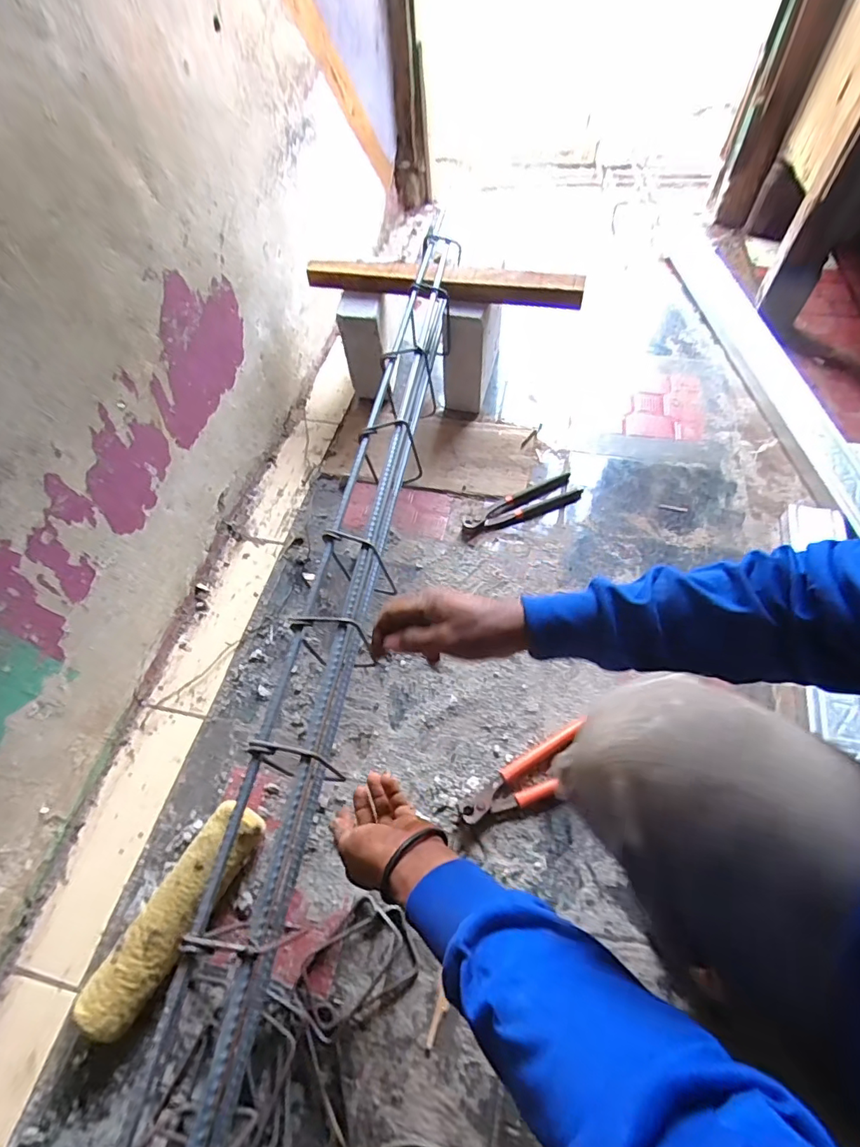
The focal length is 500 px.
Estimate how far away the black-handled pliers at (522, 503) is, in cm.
85.4
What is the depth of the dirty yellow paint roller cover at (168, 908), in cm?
55.0
